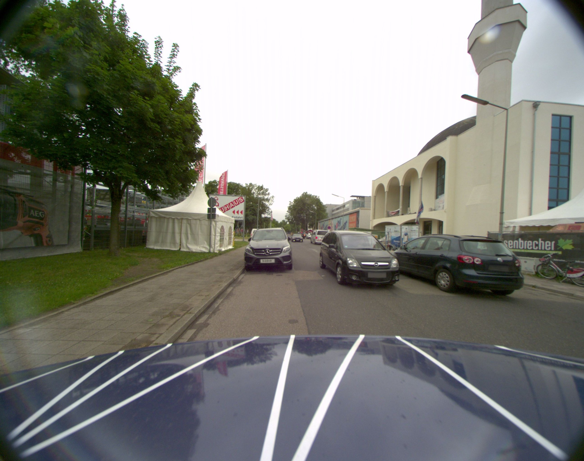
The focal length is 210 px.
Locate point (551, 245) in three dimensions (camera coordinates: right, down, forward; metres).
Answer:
(11.05, 0.52, 8.78)

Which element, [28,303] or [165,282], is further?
[165,282]

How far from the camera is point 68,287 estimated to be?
493 cm

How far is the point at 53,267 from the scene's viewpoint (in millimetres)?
6467

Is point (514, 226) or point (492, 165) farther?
point (492, 165)

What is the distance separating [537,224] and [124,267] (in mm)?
20865

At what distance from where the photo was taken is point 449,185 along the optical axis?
20441 millimetres

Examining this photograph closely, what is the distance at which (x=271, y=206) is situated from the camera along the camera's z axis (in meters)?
74.9

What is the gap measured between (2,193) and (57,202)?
1.57 metres

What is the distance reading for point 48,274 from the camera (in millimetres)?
5726

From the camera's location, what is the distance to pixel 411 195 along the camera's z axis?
3065 cm

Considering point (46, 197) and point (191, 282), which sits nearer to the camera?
point (191, 282)

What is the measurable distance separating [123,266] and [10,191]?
410 cm

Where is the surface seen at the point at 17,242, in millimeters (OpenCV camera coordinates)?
(-9364, 339, 6955)

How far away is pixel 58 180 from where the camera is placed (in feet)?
26.6

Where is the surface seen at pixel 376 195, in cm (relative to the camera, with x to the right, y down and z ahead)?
(1521, -680, 3761)

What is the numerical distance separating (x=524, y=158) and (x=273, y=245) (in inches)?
782

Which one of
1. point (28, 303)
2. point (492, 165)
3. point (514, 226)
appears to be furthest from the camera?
point (492, 165)

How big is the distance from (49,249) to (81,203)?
227 cm

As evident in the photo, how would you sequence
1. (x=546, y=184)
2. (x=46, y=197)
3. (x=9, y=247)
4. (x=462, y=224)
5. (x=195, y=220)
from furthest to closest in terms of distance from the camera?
(x=462, y=224) > (x=546, y=184) > (x=195, y=220) > (x=46, y=197) > (x=9, y=247)

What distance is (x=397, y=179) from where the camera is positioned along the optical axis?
111 feet

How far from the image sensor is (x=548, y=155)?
15.1m

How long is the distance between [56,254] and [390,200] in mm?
40937
